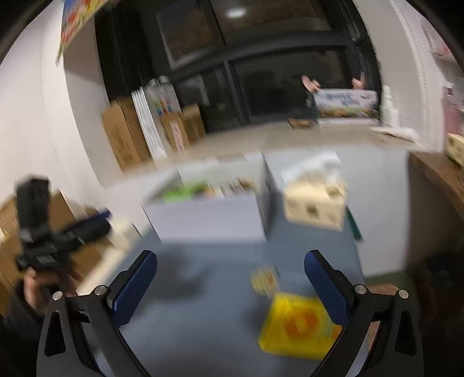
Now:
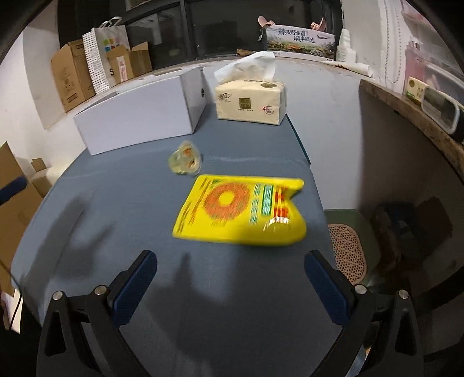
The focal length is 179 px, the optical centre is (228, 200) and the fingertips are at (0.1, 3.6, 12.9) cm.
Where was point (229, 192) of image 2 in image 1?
[304, 320]
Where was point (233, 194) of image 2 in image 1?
[306, 323]
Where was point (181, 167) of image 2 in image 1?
[261, 285]
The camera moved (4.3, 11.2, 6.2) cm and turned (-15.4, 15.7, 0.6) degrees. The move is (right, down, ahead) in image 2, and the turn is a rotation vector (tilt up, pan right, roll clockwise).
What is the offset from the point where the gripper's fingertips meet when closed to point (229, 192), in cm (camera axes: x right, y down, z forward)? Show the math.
Same point in image 1: (304, 320)
Lens distortion: too large to triangulate
Estimated depth ≈ 18.1 cm
Right of the camera = (x - centre x) * depth / focal length = (229 - 228) * 18.1 / 179 = 0.1 cm
Down from the camera = (y - centre y) * depth / focal length = (192 - 200) * 18.1 / 179 = -0.8 cm
From the fingertips = (right, down, depth) - fingertips = (0.1, -0.8, 18.1) - (0.1, 3.6, 12.9) = (0.0, -4.4, 5.2) cm
Between the fingers? no
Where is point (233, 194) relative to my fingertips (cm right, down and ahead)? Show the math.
Same point in image 1: (306, 323)
Lens distortion: too large to triangulate
Estimated depth ≈ 17.7 cm
Right of the camera = (x - centre x) * depth / focal length = (233 - 228) * 17.7 / 179 = 0.5 cm
Down from the camera = (y - centre y) * depth / focal length = (194 - 200) * 17.7 / 179 = -0.6 cm
From the fingertips = (right, down, depth) - fingertips = (0.5, -0.6, 17.7) - (0.1, 3.6, 12.9) = (0.4, -4.2, 4.8) cm
Between the fingers? no
